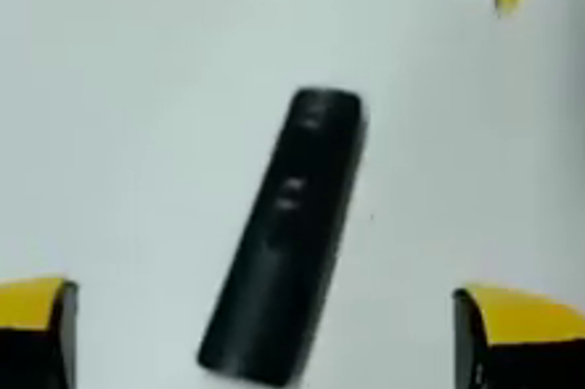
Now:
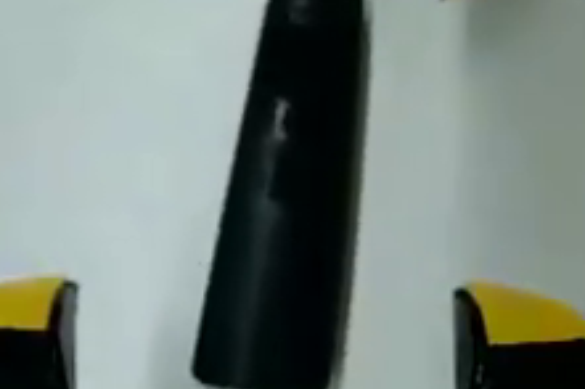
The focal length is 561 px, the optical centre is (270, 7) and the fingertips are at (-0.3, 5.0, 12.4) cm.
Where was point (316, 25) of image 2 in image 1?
[323, 121]
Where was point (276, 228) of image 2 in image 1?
[273, 262]
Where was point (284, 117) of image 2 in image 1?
[291, 189]
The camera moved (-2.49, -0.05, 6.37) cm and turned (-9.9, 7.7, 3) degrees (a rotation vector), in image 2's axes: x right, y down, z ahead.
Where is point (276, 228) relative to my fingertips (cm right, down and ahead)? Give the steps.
Match in image 1: (273, 262)
Lens distortion: too large to triangulate
Depth by eye ≈ 15.6 cm
Right of the camera ≈ 0.2 cm
Down from the camera ≈ 6.5 cm
Offset = (right, down, depth) - fingertips = (0.2, 6.5, 15.6) - (-0.3, 5.0, 12.4) = (0.5, 1.5, 3.2) cm
Would closing now pinch that exact spot? no
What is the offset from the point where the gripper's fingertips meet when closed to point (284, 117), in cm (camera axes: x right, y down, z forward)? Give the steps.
Match in image 1: (291, 189)
Lens distortion: small
With the camera's turn undone = (291, 189) rotated by (9.9, -7.7, -3) degrees = (223, 88)
Disparity in x = 223 - 284 = -61 px
Pixels from centre = 223 - 270 = -47 px
Depth = (focal length · move right - pixels from centre · move ahead) / disparity = (561 · (-2.49) - (-47) · 6.37) / (-61) = (-1396.89 - (-299.39)) / (-61) = -1097.5 / (-61) = 18.0 cm
Right of the camera = (x - centre x) · depth / focal length = (284 - 270) · 18.0 / 561 = 0.4 cm
Down from the camera = (y - centre y) · depth / focal length = (117 - 7) · 18.0 / 561 = 3.5 cm
Offset = (right, down, depth) - fingertips = (0.4, 3.5, 18.0) - (-0.3, 5.0, 12.4) = (0.7, -1.5, 5.6) cm
Would closing now pinch that exact spot? no
